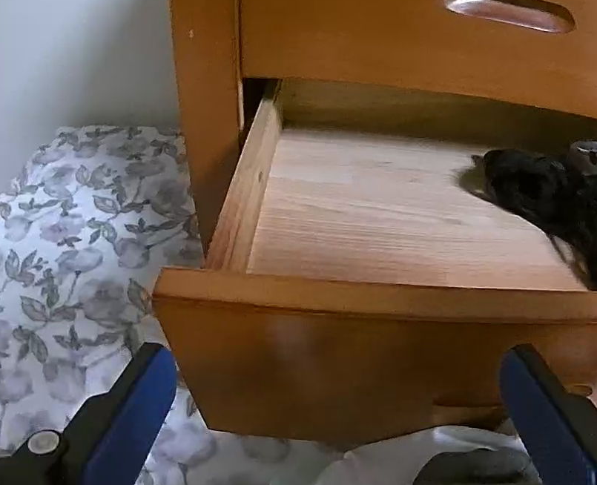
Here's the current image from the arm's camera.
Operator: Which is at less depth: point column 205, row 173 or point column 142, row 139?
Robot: Point column 205, row 173
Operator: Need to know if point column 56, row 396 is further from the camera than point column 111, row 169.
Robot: No
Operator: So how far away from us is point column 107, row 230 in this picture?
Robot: 58.2cm
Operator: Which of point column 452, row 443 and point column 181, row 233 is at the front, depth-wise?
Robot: Point column 452, row 443
